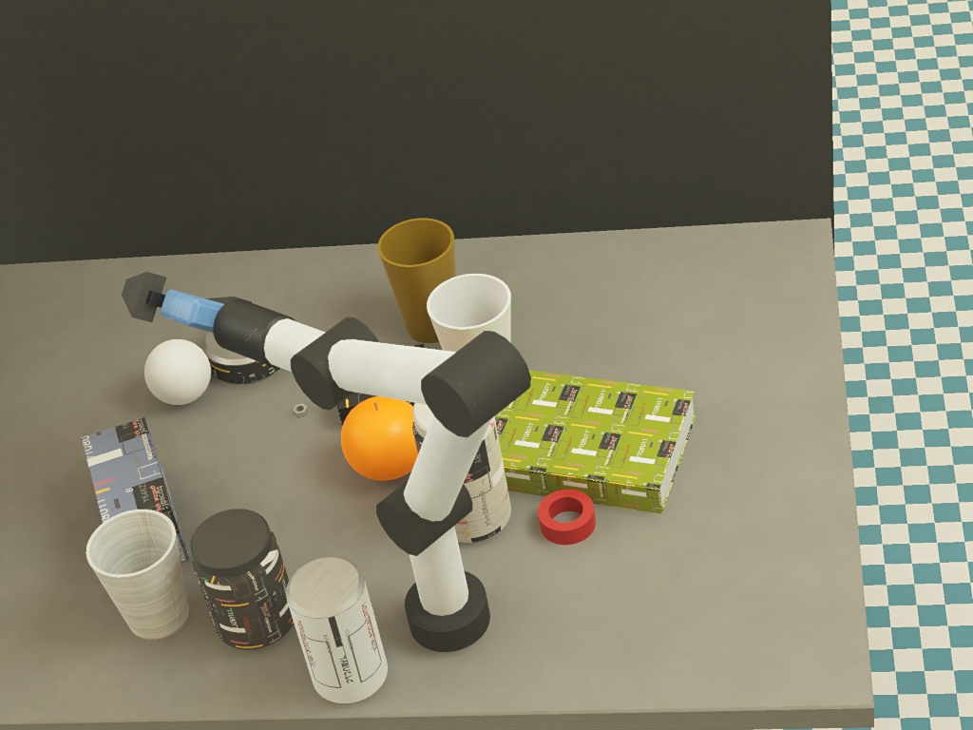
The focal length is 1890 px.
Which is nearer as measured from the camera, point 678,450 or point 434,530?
point 434,530

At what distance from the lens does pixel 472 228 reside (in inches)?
88.33

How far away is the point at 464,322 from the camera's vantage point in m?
1.90

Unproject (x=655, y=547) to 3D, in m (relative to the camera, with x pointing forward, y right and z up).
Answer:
(1.705, 0.152, -0.164)

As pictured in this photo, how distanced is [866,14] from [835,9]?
0.195ft

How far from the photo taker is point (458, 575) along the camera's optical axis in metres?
1.61

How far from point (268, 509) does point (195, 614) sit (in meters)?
0.14

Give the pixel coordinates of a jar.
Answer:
[242, 578]

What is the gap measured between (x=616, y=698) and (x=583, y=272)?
56.3 cm

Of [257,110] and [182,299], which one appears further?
[257,110]

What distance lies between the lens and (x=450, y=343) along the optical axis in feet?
6.04

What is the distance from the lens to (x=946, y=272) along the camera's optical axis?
2970 millimetres

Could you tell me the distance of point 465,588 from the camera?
5.356 feet

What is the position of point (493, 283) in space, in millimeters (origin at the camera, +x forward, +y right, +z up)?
(1868, 7, 80)

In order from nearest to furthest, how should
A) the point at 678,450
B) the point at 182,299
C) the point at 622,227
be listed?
the point at 182,299, the point at 678,450, the point at 622,227

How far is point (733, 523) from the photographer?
1714 mm

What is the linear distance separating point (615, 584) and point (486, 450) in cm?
16.6

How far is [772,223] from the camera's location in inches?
79.60
